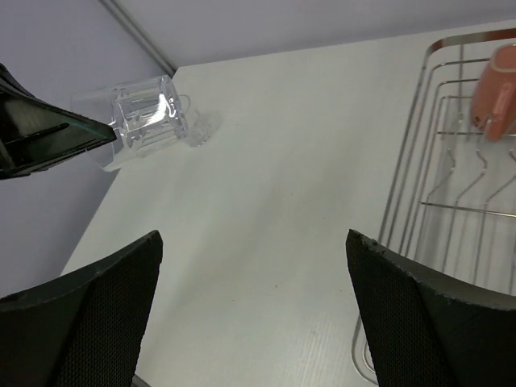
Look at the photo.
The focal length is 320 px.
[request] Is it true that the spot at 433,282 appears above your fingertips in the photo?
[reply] Nope.
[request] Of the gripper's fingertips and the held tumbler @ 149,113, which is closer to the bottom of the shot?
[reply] The gripper's fingertips.
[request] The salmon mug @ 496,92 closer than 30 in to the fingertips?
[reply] Yep.
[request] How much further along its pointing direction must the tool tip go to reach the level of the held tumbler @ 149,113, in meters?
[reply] 0.163 m.
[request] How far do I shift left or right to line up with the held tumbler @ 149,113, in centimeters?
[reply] Left 9.5 cm.
